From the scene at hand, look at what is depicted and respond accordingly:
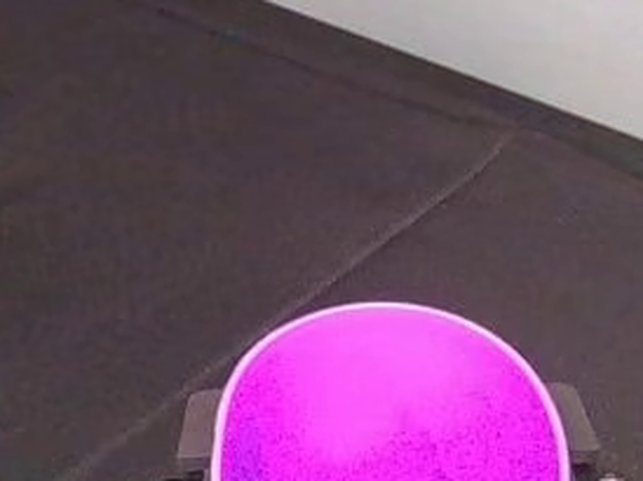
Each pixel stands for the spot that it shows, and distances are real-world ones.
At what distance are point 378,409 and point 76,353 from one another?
16.7cm

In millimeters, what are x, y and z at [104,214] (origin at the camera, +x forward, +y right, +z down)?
(394, -92, -11)

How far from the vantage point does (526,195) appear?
40.2cm

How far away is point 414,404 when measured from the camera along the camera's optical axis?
190 mm

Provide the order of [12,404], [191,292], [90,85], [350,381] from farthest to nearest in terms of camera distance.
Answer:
[90,85] → [191,292] → [12,404] → [350,381]

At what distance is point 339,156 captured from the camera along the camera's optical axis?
0.429 meters

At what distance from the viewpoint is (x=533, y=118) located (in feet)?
1.481

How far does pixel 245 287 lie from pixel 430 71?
19.7cm

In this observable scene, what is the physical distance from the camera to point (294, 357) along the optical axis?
0.603ft

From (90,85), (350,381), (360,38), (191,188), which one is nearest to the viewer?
(350,381)

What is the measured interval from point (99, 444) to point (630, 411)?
17.2cm

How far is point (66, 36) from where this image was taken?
53.4 cm

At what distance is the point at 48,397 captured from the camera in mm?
310

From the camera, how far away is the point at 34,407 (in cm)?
30.6

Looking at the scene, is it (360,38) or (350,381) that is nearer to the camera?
(350,381)

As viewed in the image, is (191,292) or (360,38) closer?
(191,292)

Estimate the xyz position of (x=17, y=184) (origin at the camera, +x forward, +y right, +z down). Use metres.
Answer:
(0.413, -0.136, -0.025)

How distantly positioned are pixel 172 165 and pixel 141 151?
0.020 meters

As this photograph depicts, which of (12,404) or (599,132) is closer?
(12,404)

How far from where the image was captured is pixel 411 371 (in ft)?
0.617

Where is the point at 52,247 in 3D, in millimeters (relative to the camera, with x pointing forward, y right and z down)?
(376, -109, 3)

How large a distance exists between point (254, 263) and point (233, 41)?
20.4cm

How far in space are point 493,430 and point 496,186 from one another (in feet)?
0.776
